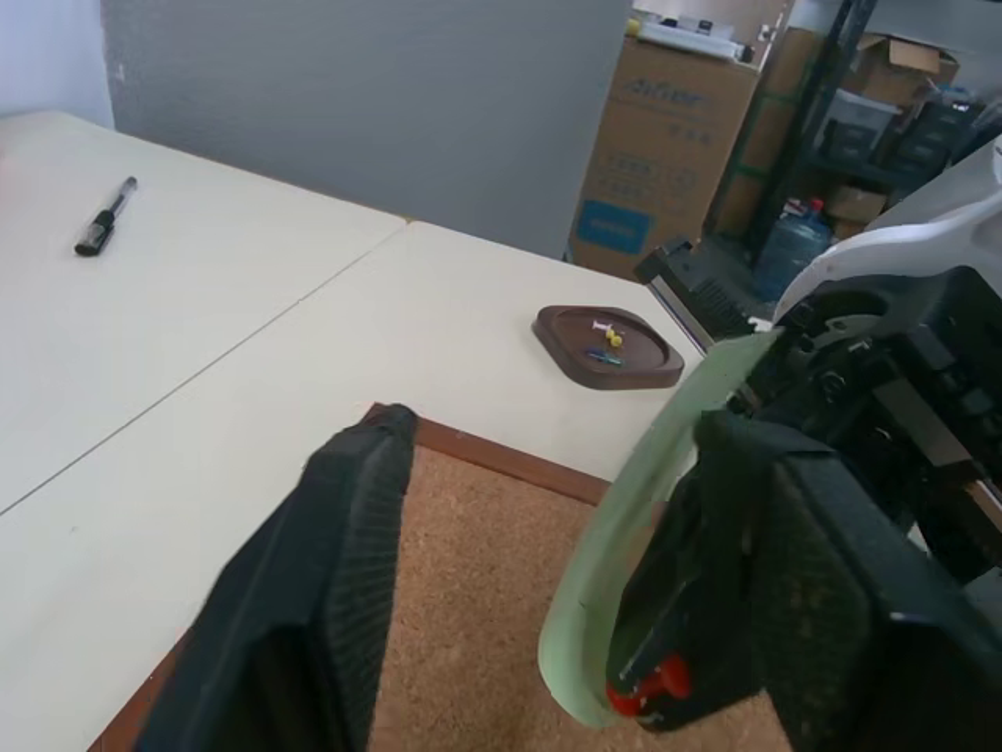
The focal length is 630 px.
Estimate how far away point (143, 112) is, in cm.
76.5
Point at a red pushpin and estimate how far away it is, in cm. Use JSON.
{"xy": [674, 680], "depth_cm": 9.5}
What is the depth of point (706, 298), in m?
0.138
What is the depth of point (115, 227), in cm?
45.6
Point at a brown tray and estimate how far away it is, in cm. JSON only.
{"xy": [652, 367], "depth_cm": 40.9}
